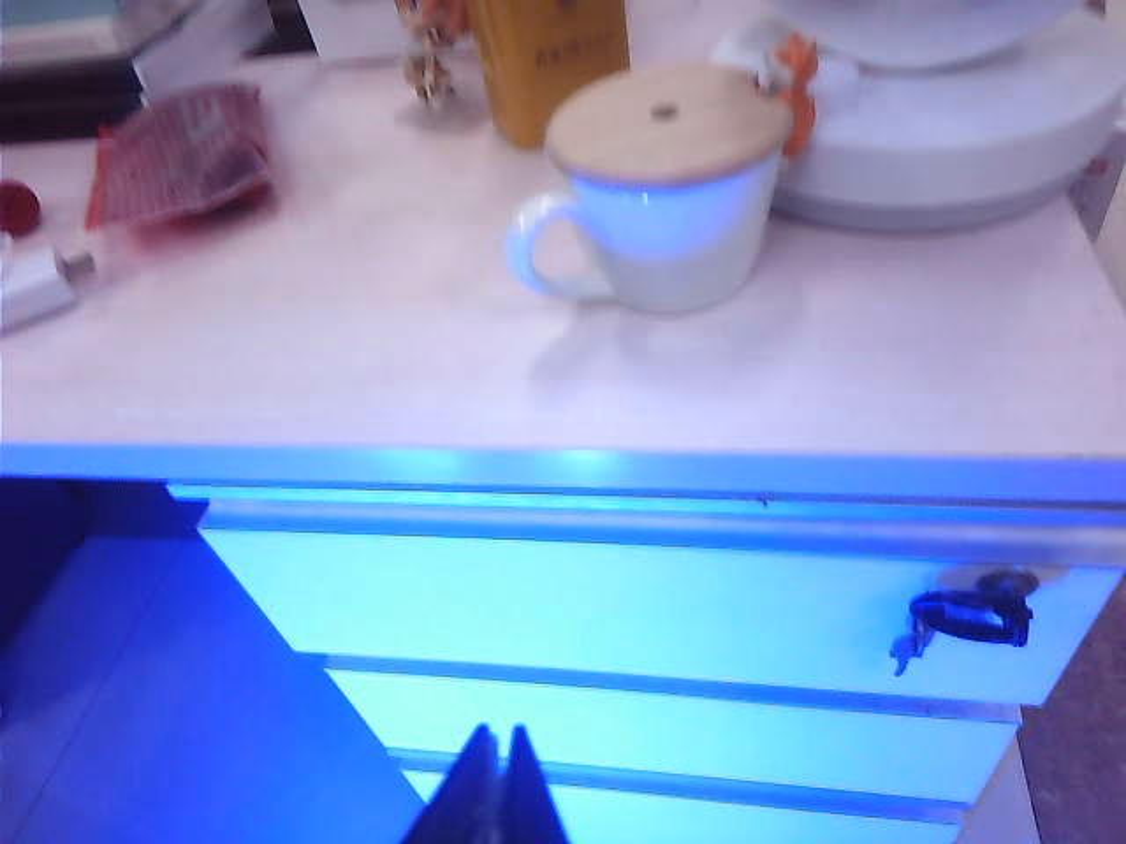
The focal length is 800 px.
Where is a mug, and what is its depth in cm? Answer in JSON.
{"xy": [674, 247], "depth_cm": 33.6}
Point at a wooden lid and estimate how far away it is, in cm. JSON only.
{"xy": [665, 123], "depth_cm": 33.7}
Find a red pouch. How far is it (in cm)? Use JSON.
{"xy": [185, 157], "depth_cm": 49.8}
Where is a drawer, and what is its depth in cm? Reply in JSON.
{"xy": [658, 614], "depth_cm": 39.8}
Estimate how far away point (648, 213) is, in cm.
32.1
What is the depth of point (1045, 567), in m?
0.331
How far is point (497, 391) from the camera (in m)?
0.355
